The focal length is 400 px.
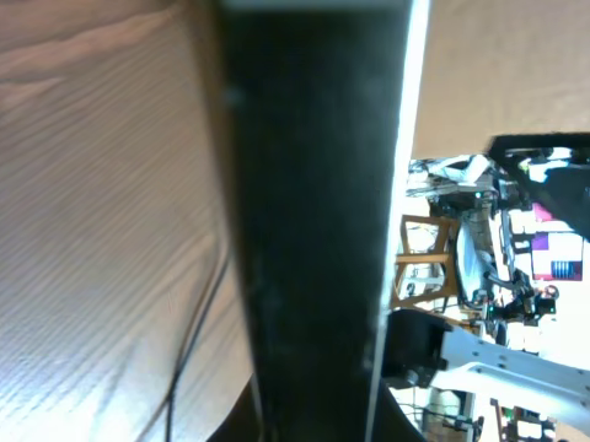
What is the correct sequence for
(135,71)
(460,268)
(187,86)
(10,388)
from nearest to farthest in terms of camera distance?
(10,388) < (135,71) < (187,86) < (460,268)

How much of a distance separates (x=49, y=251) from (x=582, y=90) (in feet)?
2.745

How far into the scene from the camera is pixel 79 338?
28.6cm

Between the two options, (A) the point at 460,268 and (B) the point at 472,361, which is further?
(A) the point at 460,268

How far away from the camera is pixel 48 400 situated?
0.269 m

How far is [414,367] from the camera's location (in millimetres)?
435

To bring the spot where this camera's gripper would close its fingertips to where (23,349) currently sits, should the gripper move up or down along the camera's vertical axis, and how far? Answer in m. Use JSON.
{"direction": "down", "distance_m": 0.045}

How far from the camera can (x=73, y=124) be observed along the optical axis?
285 mm

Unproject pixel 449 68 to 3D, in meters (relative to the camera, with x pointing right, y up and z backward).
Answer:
(0.306, 0.303, -0.766)

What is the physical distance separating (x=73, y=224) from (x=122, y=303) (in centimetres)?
7.0

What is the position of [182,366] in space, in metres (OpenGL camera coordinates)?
(-0.098, -0.128, -0.359)

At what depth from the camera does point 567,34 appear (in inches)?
25.35

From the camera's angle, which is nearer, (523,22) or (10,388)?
(10,388)

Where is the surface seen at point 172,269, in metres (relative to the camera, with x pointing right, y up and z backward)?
(-0.104, -0.042, -0.354)

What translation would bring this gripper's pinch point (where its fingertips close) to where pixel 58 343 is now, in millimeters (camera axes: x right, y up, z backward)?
(-162, -47, -179)

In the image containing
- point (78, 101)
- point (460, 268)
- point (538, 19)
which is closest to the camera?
point (78, 101)

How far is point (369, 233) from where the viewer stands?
5.0 centimetres

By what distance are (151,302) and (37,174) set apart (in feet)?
0.417

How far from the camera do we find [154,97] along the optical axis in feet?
1.119

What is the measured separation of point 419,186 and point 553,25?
280.8 centimetres

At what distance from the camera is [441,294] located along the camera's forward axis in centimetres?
196.5

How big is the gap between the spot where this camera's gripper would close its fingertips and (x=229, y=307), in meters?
0.329

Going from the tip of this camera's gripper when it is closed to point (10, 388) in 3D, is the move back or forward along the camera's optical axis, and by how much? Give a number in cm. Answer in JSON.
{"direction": "forward", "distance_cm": 15.6}

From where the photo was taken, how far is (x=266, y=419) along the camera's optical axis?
66 millimetres

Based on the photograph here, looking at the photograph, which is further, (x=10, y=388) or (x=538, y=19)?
(x=538, y=19)

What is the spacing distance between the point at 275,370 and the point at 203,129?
35.3 centimetres
